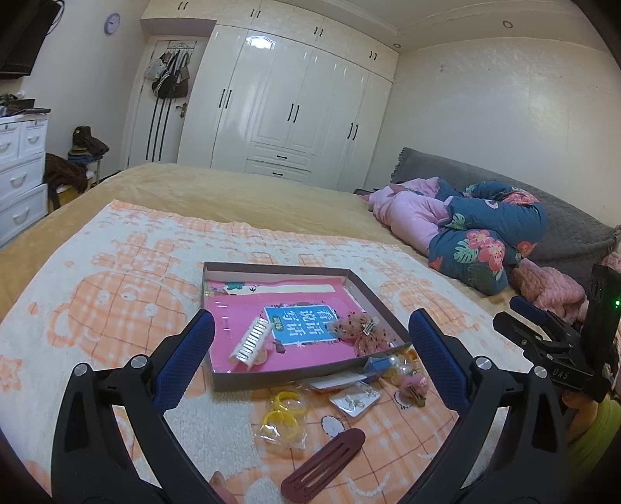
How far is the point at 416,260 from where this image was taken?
848 mm

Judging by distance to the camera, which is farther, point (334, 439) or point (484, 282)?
point (484, 282)

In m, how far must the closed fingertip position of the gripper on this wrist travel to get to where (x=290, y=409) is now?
0.16

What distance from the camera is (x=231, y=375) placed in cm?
21.0

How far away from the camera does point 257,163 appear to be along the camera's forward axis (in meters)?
2.56

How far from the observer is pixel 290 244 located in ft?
2.05

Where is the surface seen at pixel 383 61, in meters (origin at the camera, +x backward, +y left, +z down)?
(-2.378, -0.978, -2.492)

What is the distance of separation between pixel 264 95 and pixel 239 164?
0.86 metres

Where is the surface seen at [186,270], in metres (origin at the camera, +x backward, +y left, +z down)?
(-0.399, 0.229, 0.043)

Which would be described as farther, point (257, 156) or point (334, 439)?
point (257, 156)

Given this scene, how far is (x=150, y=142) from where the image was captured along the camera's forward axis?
2.40m

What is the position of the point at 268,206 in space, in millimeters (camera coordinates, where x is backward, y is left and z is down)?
(-957, 169, -166)

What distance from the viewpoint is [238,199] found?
0.94 metres

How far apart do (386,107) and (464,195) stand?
85.18 inches

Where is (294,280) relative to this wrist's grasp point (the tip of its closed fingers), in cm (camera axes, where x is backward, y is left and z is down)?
(-33.6, 3.0, 3.1)

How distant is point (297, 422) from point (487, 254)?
769 millimetres

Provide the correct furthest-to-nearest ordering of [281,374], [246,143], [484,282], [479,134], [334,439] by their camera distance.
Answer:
1. [246,143]
2. [479,134]
3. [484,282]
4. [281,374]
5. [334,439]

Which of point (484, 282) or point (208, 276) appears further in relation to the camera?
point (484, 282)

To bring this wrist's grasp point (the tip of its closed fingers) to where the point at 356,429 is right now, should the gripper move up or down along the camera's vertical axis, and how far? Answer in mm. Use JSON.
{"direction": "down", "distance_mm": 150}

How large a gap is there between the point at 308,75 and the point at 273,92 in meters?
0.48

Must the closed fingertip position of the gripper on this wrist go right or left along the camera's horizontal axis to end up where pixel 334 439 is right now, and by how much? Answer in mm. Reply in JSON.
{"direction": "right", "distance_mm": 25}

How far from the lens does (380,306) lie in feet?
1.38

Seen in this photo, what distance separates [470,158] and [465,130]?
12.13 inches

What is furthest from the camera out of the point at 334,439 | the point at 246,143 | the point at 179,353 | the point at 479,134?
the point at 246,143

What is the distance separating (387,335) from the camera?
35.3cm

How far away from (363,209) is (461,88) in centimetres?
175.3

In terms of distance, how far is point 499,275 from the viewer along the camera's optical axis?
0.62 m
